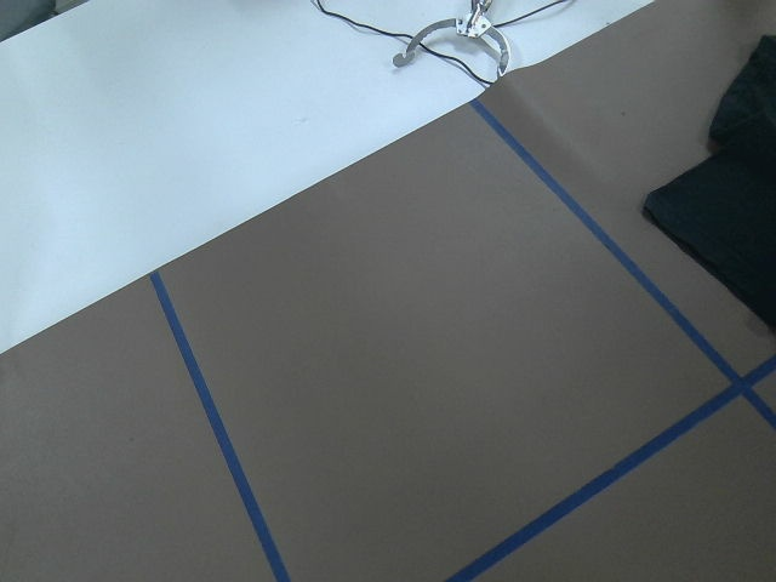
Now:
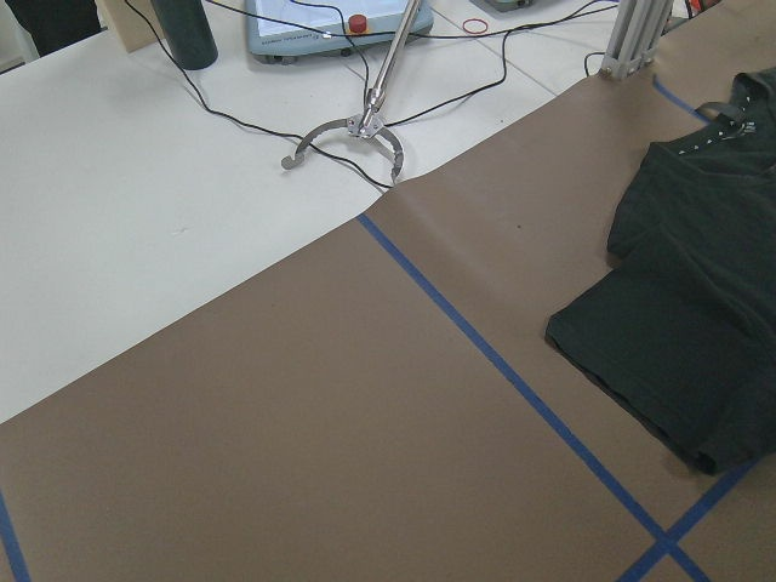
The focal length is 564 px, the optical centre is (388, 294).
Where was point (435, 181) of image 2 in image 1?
[544, 70]
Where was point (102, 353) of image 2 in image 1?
[237, 222]
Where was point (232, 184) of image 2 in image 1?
[346, 80]
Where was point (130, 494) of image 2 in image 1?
[276, 319]
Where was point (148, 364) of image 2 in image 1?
[287, 221]
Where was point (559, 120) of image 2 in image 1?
[670, 15]
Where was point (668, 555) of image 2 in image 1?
[742, 396]
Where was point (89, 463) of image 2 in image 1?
[242, 295]
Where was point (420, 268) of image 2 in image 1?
[526, 148]
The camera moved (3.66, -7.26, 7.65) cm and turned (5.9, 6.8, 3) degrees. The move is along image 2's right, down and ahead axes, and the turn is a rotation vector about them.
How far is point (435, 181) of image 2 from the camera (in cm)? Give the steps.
Match in image 1: (544, 70)
Lens distortion: small
Corrected for the turn = (544, 70) rotated by (-5.9, -6.8, -3) degrees = (460, 134)
Parallax in y = 134 - 181 = -47 px
Pixels from centre = 134 - 294 = -160 px
Depth = (focal length * move down - pixels from centre * move ahead) / parallax = (564 * (-7.26) - (-160) * 7.65) / (-47) = (-4094.64 - (-1224)) / (-47) = -2870.64 / (-47) = 61.1 cm
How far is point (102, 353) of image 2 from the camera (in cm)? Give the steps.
Match in image 1: (237, 222)
Lens distortion: small
Corrected for the turn = (237, 222) rotated by (-5.9, -6.8, -3) degrees = (162, 289)
Parallax in y = 289 - 353 = -64 px
Pixels from centre = 289 - 294 = -5 px
Depth = (focal length * move down - pixels from centre * move ahead) / parallax = (564 * (-7.26) - (-5) * 7.65) / (-64) = (-4094.64 - (-38.25)) / (-64) = -4056.39 / (-64) = 63.4 cm
